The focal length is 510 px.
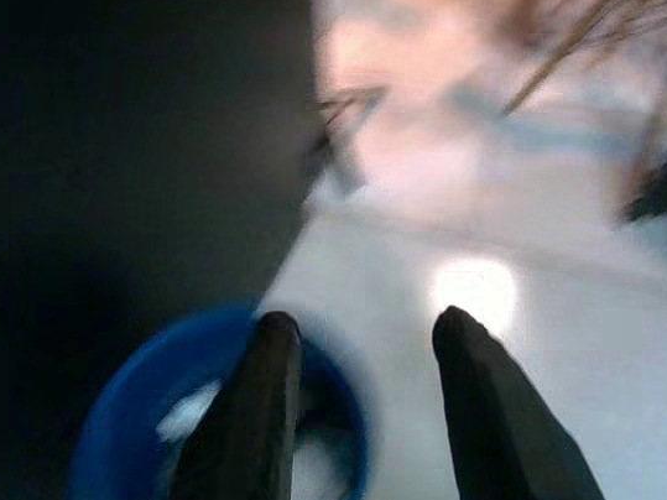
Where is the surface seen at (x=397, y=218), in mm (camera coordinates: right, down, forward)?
(128, -63, 1009)

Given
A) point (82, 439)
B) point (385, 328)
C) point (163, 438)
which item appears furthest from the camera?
point (385, 328)

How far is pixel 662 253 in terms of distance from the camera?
958 mm

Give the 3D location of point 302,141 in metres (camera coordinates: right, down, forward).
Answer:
(-0.052, -0.181, 0.846)

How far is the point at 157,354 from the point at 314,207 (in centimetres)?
53.6

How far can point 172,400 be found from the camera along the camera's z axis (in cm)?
59.1

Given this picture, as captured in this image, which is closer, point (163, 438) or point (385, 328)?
point (163, 438)

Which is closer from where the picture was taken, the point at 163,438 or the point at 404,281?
the point at 163,438

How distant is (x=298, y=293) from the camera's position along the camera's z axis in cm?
90.4

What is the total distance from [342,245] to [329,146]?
199 mm

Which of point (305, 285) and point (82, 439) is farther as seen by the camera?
point (305, 285)

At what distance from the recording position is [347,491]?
0.535 metres

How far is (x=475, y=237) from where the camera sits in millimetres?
983

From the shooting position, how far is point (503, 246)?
0.968 metres

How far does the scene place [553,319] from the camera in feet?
2.863

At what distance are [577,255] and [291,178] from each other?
1.827ft

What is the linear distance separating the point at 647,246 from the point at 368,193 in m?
0.548

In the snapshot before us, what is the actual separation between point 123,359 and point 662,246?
3.174ft

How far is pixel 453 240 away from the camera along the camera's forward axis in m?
0.976

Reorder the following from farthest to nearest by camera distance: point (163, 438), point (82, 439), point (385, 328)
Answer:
point (385, 328) > point (163, 438) > point (82, 439)

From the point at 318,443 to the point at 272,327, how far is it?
53.5cm

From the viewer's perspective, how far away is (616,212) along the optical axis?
3.363 ft

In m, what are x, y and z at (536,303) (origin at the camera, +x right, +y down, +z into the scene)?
(0.356, 0.094, 0.891)
